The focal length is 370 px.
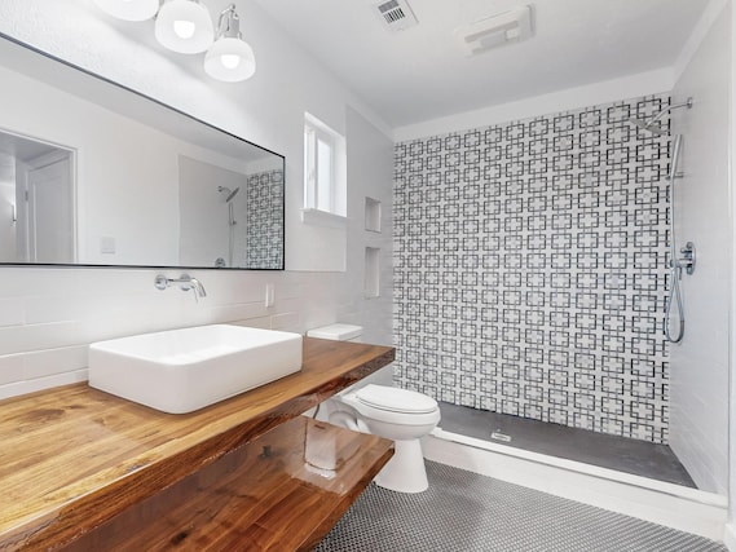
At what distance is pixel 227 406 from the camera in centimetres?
89

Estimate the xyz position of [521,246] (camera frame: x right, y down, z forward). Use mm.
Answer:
(1138, -222, 2815)

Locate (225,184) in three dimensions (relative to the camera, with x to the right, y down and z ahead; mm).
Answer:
(-629, -405, 1601)

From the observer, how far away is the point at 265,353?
3.45 ft

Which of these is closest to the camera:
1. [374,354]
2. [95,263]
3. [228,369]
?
[228,369]

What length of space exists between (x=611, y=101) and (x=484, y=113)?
0.82 m

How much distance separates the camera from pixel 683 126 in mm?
2202

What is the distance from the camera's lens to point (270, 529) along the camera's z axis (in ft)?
3.43

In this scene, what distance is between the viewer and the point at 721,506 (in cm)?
164

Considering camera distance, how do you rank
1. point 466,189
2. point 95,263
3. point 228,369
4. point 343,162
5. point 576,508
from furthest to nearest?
1. point 466,189
2. point 343,162
3. point 576,508
4. point 95,263
5. point 228,369

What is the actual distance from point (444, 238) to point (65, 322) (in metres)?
2.57

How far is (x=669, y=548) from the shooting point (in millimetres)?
1609

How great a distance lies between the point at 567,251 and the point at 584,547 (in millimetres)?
1778

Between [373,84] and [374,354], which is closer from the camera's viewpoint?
[374,354]

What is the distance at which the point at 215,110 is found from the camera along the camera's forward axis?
5.05 ft

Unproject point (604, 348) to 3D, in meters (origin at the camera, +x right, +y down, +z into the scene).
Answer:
(1.59, 0.49, 2.57)

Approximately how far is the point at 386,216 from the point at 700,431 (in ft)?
7.62

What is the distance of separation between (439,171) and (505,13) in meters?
1.30

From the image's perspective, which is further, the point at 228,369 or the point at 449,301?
the point at 449,301

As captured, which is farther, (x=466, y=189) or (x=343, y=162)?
(x=466, y=189)

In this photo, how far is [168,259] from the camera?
4.43 ft

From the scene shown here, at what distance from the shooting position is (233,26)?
1.38 metres

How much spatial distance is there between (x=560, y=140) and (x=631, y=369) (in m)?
1.62
